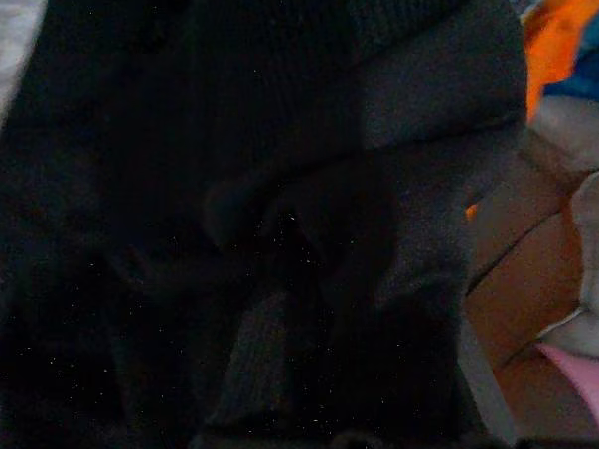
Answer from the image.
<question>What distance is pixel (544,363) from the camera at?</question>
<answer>46.7 centimetres</answer>
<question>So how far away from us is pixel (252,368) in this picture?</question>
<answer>6.6 centimetres</answer>
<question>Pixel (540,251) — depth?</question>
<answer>55.2 centimetres</answer>
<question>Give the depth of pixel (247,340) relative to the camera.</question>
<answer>7.0 centimetres</answer>
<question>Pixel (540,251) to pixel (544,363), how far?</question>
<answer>15.7 centimetres</answer>
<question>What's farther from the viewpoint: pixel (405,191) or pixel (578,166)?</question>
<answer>pixel (578,166)</answer>
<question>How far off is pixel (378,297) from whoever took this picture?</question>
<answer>6.6 centimetres</answer>
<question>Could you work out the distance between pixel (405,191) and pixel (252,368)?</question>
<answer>3.8 centimetres</answer>
